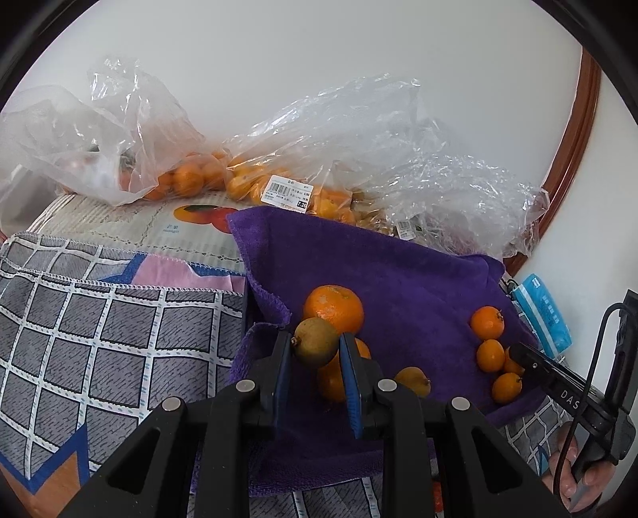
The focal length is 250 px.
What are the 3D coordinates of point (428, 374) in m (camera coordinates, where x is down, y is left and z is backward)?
(0.080, -0.093, -0.173)

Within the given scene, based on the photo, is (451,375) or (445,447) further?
(451,375)

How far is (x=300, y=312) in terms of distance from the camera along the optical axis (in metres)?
0.179

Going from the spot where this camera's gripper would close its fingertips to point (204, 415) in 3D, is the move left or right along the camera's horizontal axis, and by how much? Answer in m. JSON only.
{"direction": "left", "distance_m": 0.035}

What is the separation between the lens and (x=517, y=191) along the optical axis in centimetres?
19.9

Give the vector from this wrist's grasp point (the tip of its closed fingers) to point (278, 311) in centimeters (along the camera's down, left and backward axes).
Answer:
(-1.5, 2.1, -0.9)

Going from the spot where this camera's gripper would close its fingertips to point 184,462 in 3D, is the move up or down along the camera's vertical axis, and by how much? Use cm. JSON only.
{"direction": "down", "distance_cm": 1.9}

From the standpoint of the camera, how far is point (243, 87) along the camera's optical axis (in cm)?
25.2

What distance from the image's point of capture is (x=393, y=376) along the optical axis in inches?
6.40

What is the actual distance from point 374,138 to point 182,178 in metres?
0.245

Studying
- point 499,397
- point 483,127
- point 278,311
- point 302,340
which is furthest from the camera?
point 483,127

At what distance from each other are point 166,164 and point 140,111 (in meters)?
0.074

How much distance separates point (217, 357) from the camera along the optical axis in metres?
0.134

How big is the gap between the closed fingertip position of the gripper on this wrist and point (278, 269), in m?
0.082

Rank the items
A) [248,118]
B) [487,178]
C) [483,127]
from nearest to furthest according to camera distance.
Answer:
1. [487,178]
2. [248,118]
3. [483,127]

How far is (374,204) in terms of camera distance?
0.296 m

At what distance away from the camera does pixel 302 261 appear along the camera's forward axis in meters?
0.213

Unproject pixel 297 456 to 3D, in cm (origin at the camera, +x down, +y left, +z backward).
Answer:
(7.9, 0.8, -8.6)

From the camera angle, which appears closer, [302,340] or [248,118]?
[302,340]

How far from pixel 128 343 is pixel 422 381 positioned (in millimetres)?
188

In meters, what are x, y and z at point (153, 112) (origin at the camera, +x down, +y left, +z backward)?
(-0.118, 0.116, -0.117)

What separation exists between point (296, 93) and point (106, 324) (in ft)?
1.128

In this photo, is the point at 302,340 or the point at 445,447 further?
the point at 302,340

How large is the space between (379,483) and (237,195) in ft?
1.010

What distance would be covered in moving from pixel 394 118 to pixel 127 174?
316mm

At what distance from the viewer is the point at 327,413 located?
127 millimetres

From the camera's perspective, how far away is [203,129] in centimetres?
28.0
